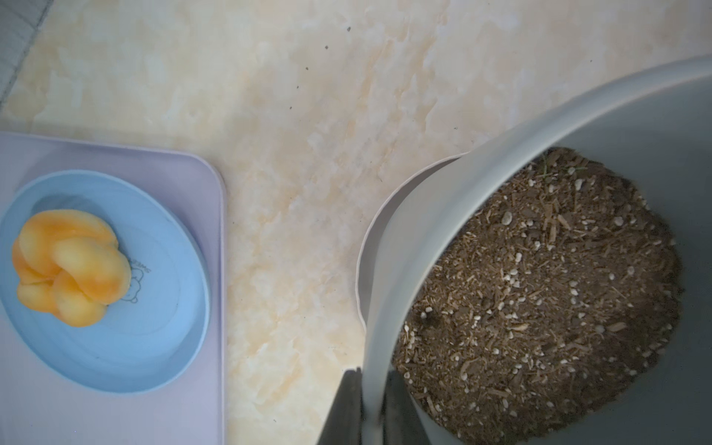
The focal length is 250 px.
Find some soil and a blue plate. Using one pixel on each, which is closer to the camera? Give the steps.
Soil: at (542, 319), depth ≈ 14.2 cm
Blue plate: at (127, 354), depth ≈ 25.2 cm
Compare the depths: 14.2 < 25.2
Answer: soil
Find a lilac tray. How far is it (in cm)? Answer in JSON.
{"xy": [80, 411], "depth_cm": 27.2}
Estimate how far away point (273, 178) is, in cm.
22.3
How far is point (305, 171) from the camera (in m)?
0.221
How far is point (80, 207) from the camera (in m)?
0.223
